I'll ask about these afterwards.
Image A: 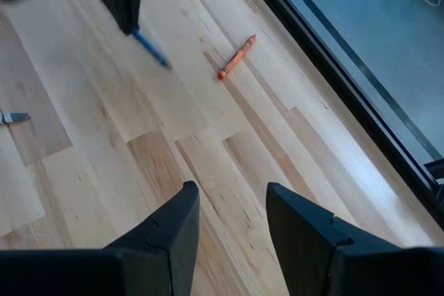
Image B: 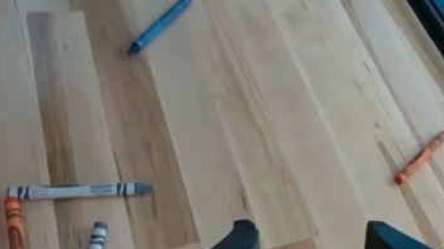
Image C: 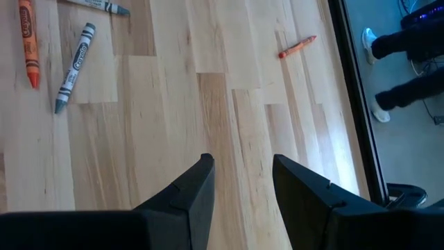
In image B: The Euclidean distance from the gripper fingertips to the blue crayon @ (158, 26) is 32 centimetres.
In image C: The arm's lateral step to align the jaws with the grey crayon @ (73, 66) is 15 centimetres to the left.
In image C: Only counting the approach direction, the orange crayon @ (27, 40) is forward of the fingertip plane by 11 centimetres.
